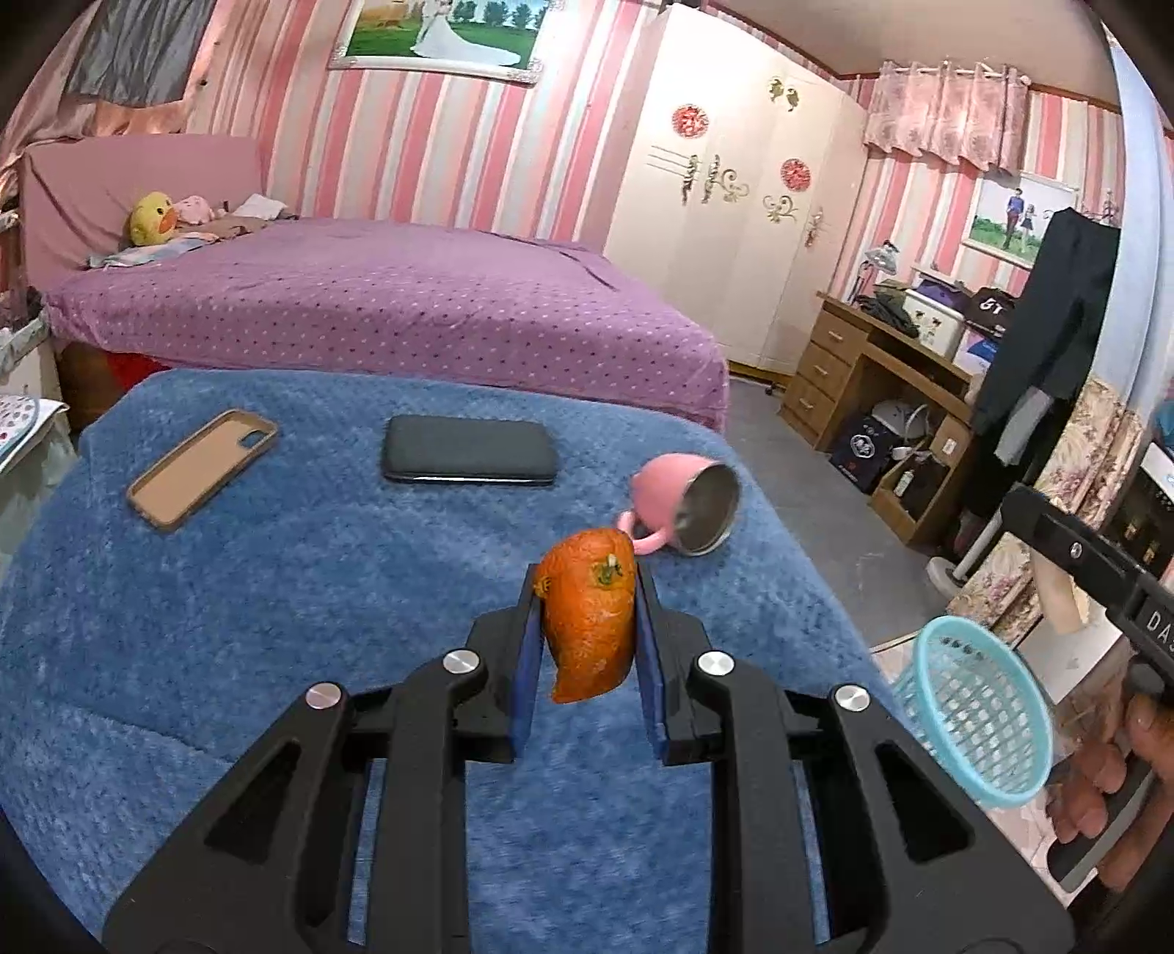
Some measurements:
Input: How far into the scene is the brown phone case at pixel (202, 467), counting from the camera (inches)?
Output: The distance between the lens and the brown phone case at pixel (202, 467) is 10.8 in.
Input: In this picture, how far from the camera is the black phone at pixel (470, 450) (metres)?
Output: The black phone at pixel (470, 450) lies at roughly 0.384 m from the camera.
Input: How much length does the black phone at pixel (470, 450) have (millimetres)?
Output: The estimated length of the black phone at pixel (470, 450) is 155 mm.
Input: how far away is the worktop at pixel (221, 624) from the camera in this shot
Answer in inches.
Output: From where the picture was taken, the worktop at pixel (221, 624) is about 7.5 in away.
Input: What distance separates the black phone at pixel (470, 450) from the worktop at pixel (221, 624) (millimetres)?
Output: A straight line from the black phone at pixel (470, 450) to the worktop at pixel (221, 624) would be 250 mm long.
